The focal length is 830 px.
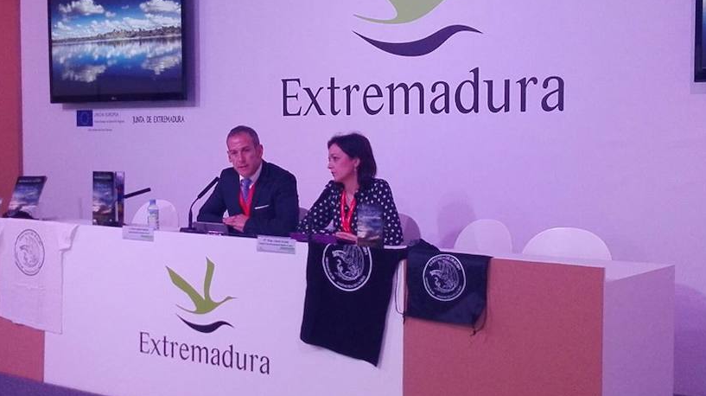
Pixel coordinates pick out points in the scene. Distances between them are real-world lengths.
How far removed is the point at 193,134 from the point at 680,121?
3.24 m

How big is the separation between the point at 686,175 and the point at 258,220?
85.3 inches

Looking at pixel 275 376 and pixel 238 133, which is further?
pixel 238 133

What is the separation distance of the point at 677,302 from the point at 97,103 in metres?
4.32

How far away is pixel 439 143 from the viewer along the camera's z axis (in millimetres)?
4938

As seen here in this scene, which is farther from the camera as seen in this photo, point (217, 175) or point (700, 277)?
point (217, 175)

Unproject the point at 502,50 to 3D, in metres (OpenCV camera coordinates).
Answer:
(0.85, -0.83, 4.68)

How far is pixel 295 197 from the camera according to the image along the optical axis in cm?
432

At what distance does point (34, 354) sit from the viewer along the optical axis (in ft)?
13.2

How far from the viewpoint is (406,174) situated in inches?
199

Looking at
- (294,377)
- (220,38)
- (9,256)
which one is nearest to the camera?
(294,377)

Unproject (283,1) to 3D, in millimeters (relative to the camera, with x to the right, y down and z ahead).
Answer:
(-453, -1288, 5404)

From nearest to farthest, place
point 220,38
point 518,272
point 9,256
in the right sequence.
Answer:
point 518,272 → point 9,256 → point 220,38

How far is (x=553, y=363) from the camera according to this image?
271 centimetres

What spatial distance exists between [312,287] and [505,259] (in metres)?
0.78

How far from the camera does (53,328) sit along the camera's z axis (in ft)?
12.9

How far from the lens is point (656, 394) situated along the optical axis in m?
2.98

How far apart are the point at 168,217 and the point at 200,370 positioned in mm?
1665

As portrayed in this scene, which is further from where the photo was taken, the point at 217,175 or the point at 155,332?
the point at 217,175

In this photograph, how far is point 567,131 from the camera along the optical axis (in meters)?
4.52

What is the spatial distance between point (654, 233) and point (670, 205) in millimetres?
168

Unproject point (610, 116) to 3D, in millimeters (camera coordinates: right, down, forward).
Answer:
(1360, -432, 4379)

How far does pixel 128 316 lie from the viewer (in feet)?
12.2
